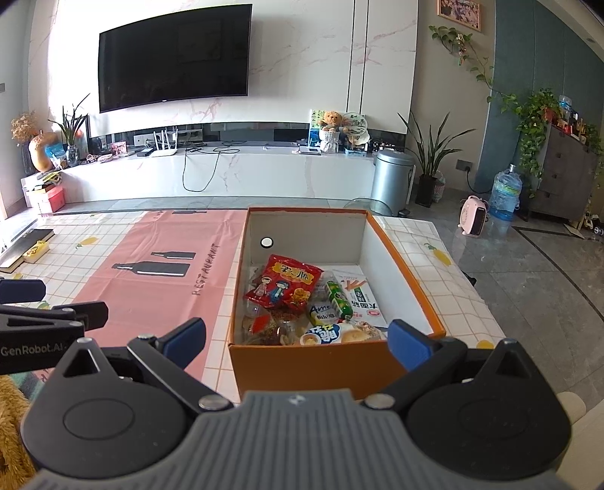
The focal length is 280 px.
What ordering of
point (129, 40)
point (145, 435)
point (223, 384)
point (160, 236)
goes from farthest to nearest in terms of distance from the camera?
point (129, 40)
point (160, 236)
point (223, 384)
point (145, 435)

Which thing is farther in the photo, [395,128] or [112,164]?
[395,128]

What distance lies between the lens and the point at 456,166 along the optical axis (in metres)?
2.144

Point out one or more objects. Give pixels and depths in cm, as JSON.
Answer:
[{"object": "open orange box", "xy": [302, 362], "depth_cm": 25.2}, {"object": "green tube", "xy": [338, 297], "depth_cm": 38.6}, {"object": "white packet", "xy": [358, 293], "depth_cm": 47.6}, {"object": "red snack bag", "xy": [284, 285], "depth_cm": 40.4}]

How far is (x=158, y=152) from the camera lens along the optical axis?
1.804 meters

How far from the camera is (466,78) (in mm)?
1698

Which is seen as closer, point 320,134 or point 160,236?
point 160,236

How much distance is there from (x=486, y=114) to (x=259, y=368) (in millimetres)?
2683

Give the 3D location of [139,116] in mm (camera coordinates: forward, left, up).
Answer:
(1782, 1251, 1080)

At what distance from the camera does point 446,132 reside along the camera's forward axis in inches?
77.30

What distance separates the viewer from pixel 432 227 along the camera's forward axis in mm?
776

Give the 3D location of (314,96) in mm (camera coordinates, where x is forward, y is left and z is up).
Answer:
(1823, -120, 1140)

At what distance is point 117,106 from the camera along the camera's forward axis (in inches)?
64.13

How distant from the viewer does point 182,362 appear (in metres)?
0.100

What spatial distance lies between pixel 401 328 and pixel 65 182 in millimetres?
2657

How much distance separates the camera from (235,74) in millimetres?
1612

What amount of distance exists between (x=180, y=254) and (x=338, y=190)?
1.568m

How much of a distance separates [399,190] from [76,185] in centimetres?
250.6
